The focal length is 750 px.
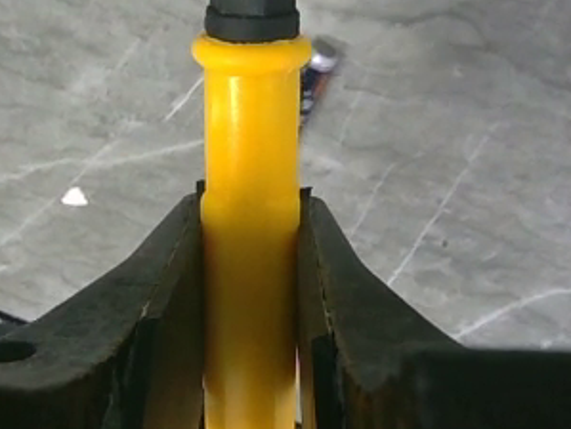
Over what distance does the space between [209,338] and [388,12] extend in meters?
0.152

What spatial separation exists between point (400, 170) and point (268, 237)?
0.134 meters

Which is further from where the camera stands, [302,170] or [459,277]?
[459,277]

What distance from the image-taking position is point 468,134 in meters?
0.236

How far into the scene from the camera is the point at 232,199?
0.390ft

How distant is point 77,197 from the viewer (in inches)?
10.47

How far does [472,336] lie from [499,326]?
0.011 metres

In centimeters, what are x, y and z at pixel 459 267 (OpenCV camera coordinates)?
(6.2, 1.9, 27.2)

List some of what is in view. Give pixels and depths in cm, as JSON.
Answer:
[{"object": "screwdriver", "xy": [251, 161], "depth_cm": 11.7}]

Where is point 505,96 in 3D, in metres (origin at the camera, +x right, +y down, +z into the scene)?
(0.067, -0.036, 0.226)

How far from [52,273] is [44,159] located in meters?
0.054

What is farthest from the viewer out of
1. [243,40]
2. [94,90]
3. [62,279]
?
[62,279]

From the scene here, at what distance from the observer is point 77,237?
0.278 meters

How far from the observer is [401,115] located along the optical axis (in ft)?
0.765

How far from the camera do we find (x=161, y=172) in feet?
0.839

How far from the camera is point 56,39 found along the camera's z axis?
0.226 metres

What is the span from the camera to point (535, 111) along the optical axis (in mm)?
229

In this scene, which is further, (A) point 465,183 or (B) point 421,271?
(B) point 421,271
